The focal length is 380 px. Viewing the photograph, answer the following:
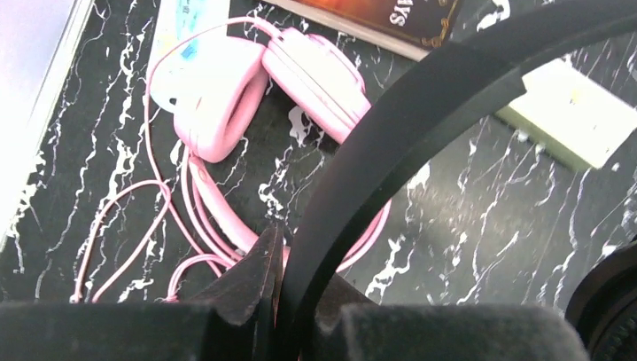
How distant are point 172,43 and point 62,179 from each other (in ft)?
0.608

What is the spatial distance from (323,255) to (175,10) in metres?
0.394

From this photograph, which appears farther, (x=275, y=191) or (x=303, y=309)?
(x=275, y=191)

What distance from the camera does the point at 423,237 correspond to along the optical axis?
36.3cm

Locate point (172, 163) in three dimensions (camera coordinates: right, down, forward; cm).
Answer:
(-15.0, -1.7, 38.2)

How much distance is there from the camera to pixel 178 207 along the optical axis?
1.238 ft

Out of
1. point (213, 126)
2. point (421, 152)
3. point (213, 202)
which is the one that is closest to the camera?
point (421, 152)

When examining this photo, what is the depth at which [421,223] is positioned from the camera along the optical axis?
36.4 centimetres

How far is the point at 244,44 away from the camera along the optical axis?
0.974 feet

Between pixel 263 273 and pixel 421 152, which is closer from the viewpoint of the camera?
pixel 421 152

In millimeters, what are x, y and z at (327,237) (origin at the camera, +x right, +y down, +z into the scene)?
(2, 11, 72)

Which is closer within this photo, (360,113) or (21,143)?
(360,113)

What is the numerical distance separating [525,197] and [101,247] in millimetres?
418

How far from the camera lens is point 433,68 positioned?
0.076 m

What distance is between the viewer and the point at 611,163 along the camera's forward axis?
1.174 feet

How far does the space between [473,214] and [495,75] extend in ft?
1.060

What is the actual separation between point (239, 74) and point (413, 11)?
0.598ft

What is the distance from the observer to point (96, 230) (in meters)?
0.381

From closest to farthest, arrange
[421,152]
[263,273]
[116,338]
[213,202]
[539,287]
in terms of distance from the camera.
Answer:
1. [116,338]
2. [421,152]
3. [263,273]
4. [213,202]
5. [539,287]

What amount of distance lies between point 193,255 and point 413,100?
34.5 centimetres

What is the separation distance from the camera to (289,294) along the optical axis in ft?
0.262

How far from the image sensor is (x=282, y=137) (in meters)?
0.377

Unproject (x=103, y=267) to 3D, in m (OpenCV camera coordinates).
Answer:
(-0.224, 0.090, 0.379)
